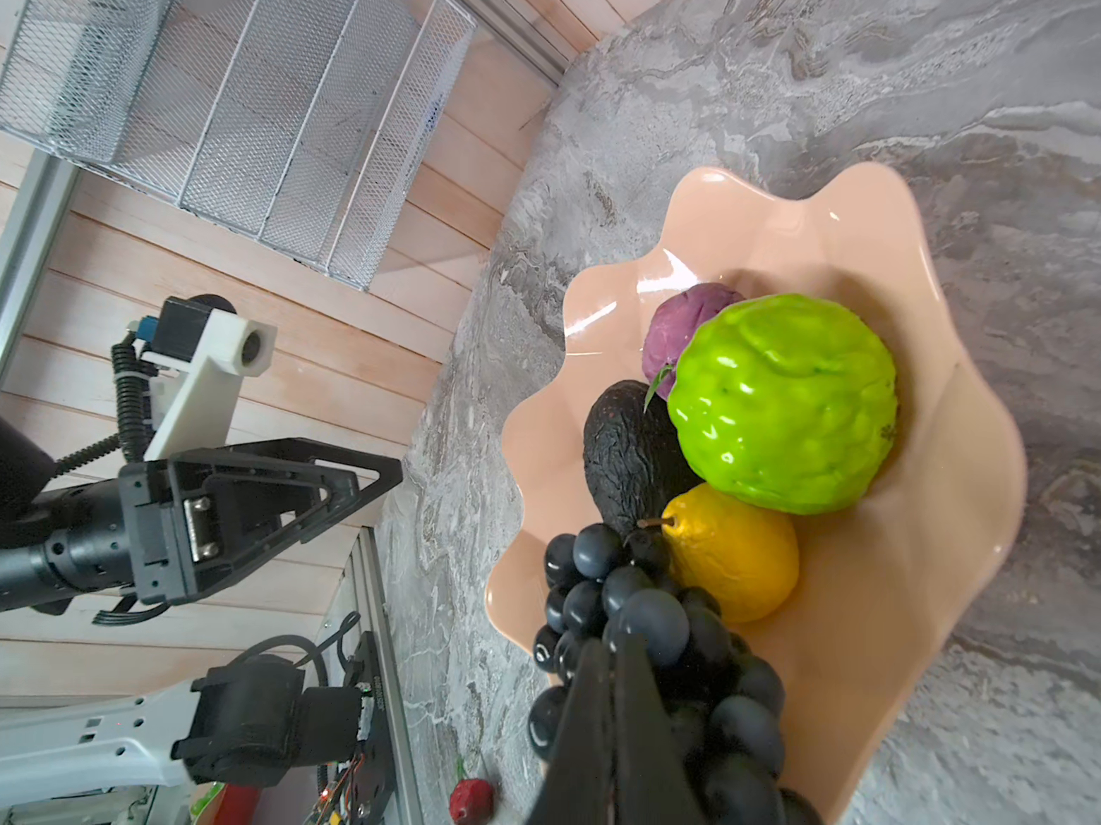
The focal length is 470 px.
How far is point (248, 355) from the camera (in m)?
0.27
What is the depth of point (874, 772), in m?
0.16
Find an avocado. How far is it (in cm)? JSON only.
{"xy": [639, 474], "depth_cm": 21.7}
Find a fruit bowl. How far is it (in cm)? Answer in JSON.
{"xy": [814, 235], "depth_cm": 18.5}
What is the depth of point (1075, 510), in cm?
14.2
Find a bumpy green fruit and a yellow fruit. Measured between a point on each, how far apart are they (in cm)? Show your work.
Bumpy green fruit: pixel (785, 386), depth ≈ 13.9 cm
Yellow fruit: pixel (733, 541), depth ≈ 16.4 cm
Difference in the image plane ≈ 5.1 cm
Depth difference = 16.4 - 13.9 = 2.5 cm
Straight-line distance = √(difference in the image plane² + depth difference²) = √(5.1² + 2.5²) = 5.7 cm
